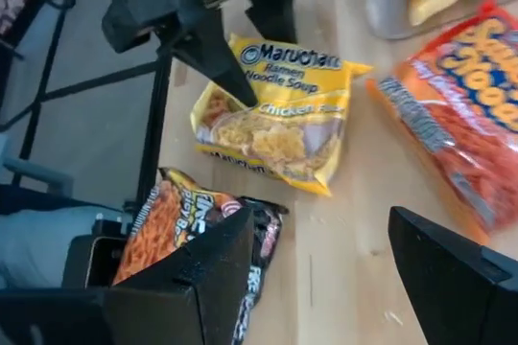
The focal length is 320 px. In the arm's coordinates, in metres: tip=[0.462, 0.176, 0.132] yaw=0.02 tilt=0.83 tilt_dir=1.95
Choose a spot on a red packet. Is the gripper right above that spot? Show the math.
Red packet: pixel (493, 114)
Going straight down, the gripper lands at: (379, 265)
Error right in the image ≈ 0.081 m
Error up in the image ≈ 0.080 m
Image right, in the arm's axes = (cos(yaw), sin(yaw)) = (cos(0.02), sin(0.02)) = (1.000, 0.020)
Image up, in the arm's axes = (-sin(yaw), cos(yaw)) = (-0.020, 1.000)
Move = error right * image right + error up * image up = 0.081 * (1.000, 0.020) + 0.080 * (-0.020, 1.000) = (0.079, 0.082) m
New position = tip + move = (0.462, 0.176) + (0.079, 0.082) = (0.541, 0.258) m
Length of the move = sqrt(0.079^2 + 0.082^2) = 0.114 m
Lined up (within 0.02 m)? 0.114 >= 0.02, so no
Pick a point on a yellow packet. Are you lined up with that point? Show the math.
Yellow packet: pixel (277, 114)
Going straight down, the gripper lands at: (379, 265)
Error right in the image ≈ -0.062 m
Error up in the image ≈ 0.110 m
Image right, in the arm's axes = (cos(yaw), sin(yaw)) = (cos(0.02), sin(0.02)) = (1.000, 0.020)
Image up, in the arm's axes = (-sin(yaw), cos(yaw)) = (-0.020, 1.000)
Move = error right * image right + error up * image up = -0.062 * (1.000, 0.020) + 0.110 * (-0.020, 1.000) = (-0.064, 0.109) m
New position = tip + move = (0.462, 0.176) + (-0.064, 0.109) = (0.398, 0.285) m
Length of the move = sqrt((-0.064)^2 + 0.109^2) = 0.126 m
Lined up (within 0.02 m)? 0.126 >= 0.02, so no
